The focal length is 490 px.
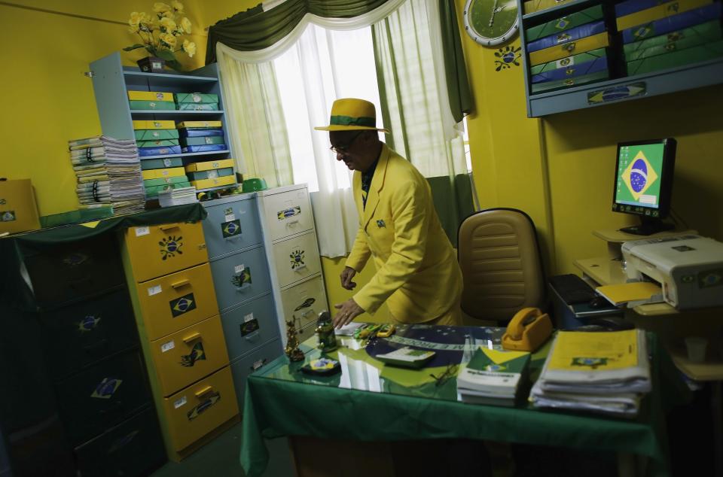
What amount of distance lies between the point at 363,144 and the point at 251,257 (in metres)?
1.62

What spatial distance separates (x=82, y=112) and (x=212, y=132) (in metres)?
0.87

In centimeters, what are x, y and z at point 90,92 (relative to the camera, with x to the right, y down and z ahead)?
(-187, -101, 336)

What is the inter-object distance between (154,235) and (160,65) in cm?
140

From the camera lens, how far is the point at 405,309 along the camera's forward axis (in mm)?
2203

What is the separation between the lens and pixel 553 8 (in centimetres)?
243

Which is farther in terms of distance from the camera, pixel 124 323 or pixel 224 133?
pixel 224 133

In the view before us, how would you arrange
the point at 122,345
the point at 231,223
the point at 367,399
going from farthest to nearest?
the point at 231,223 > the point at 122,345 > the point at 367,399

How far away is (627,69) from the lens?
7.61ft

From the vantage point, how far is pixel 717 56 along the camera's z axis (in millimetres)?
2107

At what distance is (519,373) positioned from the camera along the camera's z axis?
1.34 m

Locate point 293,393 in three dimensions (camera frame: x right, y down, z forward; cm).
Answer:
(-23, 53, 167)

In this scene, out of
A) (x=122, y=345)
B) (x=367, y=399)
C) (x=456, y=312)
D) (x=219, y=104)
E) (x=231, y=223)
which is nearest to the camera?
(x=367, y=399)

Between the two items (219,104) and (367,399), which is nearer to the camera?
(367,399)

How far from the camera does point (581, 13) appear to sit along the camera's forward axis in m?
2.39

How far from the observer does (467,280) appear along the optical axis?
2965 mm

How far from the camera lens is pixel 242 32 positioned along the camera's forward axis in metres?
3.85

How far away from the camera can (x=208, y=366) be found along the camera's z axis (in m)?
3.03

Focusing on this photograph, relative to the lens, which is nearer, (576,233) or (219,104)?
(576,233)

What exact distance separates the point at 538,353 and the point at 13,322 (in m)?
2.43

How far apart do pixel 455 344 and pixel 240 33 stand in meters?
3.19

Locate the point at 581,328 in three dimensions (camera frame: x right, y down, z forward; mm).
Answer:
(752, 307, 1659)

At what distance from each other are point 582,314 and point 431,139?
5.14 feet
